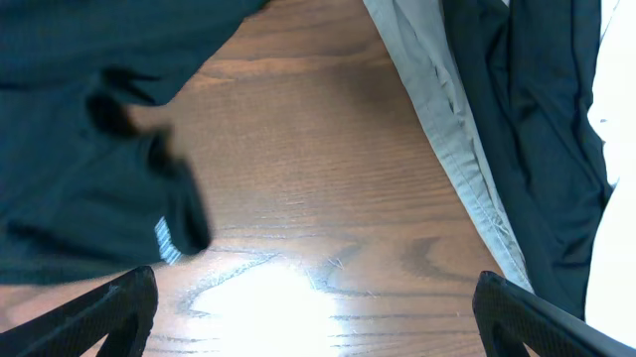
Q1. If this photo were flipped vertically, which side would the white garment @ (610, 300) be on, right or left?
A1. Right.

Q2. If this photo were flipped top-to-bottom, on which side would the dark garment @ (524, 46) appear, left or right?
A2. Right.

